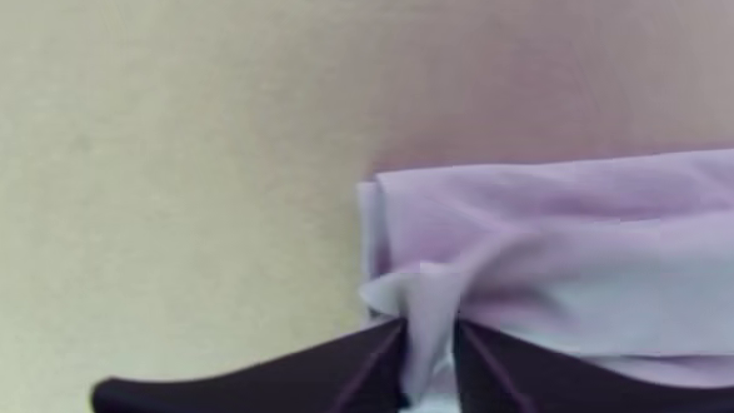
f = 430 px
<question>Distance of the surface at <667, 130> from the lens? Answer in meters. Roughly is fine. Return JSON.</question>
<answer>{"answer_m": 0.16}</answer>
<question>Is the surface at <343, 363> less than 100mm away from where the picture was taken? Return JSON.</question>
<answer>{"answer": true}</answer>
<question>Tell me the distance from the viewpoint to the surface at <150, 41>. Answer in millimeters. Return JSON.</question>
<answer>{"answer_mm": 149}</answer>
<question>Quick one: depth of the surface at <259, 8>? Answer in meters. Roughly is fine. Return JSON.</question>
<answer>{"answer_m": 0.15}</answer>
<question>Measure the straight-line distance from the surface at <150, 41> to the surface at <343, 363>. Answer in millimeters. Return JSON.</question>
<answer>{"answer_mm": 147}</answer>
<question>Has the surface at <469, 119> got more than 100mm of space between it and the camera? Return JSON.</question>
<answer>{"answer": true}</answer>
